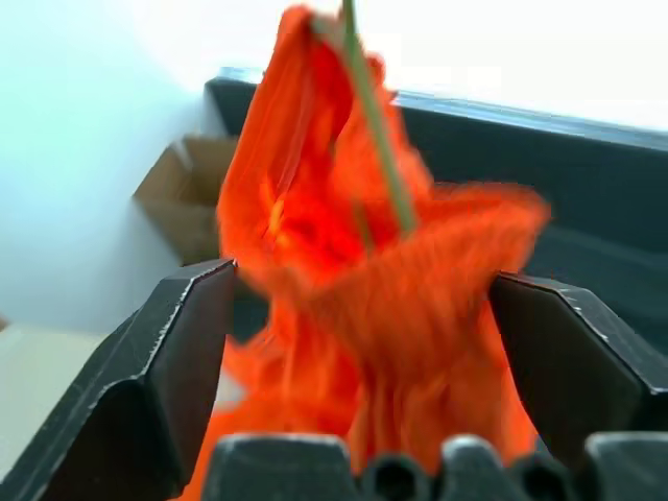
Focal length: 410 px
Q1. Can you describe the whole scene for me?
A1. A bright orange piece of fabric is bunched up between the dark jaws of a gripper, with a thin green strip running down in front of it. Behind it are an open brown cardboard box, a pale wall and a large dark surface with a light edge. The top of the picture is very bright, and much of the view is a little blurry.

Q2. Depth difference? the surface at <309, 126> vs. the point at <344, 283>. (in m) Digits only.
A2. 0.037

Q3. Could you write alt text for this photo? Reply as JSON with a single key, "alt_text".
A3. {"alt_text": "Bright orange fabric bunched up between the dark jaws of a gripper, with a thin green strip hanging in front and an open cardboard box behind."}

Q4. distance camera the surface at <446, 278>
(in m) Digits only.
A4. 0.095

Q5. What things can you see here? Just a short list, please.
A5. Orange fabric, a green strip, dark gripper jaws, a cardboard box

